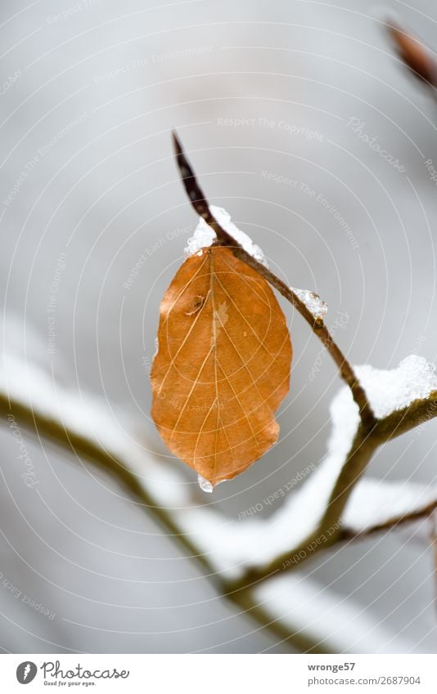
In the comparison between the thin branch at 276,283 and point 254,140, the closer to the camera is the thin branch at 276,283.
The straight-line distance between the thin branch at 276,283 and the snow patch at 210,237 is 2 centimetres.
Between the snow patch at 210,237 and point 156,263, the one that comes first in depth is the snow patch at 210,237.
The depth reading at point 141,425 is 24 centimetres.
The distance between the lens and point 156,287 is 23 centimetres.
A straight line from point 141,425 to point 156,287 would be 5 centimetres long.
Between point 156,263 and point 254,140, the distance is 5 centimetres.
